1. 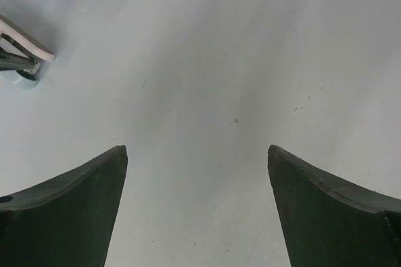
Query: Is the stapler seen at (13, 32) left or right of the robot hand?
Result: left
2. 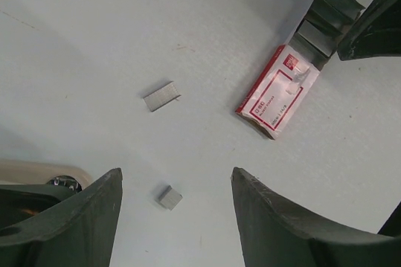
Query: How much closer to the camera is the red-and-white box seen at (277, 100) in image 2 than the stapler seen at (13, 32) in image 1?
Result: 7.0 cm
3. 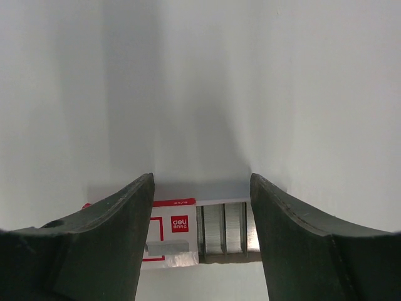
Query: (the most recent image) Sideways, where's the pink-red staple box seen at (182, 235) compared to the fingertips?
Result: left: 1.1 cm
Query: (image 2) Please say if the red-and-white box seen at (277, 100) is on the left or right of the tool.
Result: right
